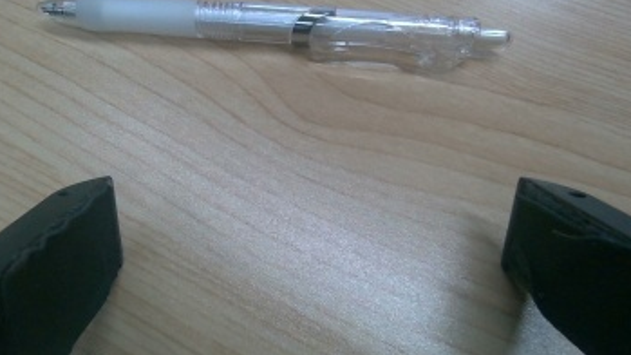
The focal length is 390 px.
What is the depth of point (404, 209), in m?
0.103
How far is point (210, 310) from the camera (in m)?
0.092
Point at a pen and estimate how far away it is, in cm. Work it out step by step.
Location: (348, 37)
Opposite edges: (43, 12), (499, 48)
Size in the image = sqrt((499 - 43)^2 + (48 - 12)^2) = 457 px
Actual size ≈ 14.6 cm
Depth = focal length * actual size / size in the image = 390 * 14.6 / 457 = 12.5 cm
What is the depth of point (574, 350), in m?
0.089
